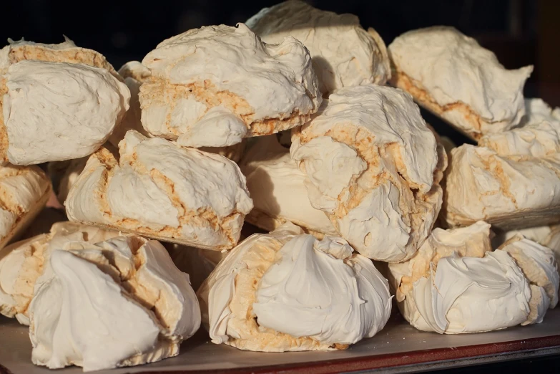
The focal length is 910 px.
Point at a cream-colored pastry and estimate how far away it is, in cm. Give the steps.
Position in the image: (293, 294)
Opposite edges: (199, 296), (387, 293)
Size in the image = √((387 − 199)² + (296 − 293)²) = 188 px
True size ≈ 10.5 cm
Depth = focal length × true size ÷ size in the image = 910 × 10.5 ÷ 188 = 50.8 cm
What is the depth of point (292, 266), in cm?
50.4
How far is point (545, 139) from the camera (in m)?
0.605
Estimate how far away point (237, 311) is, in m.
0.508
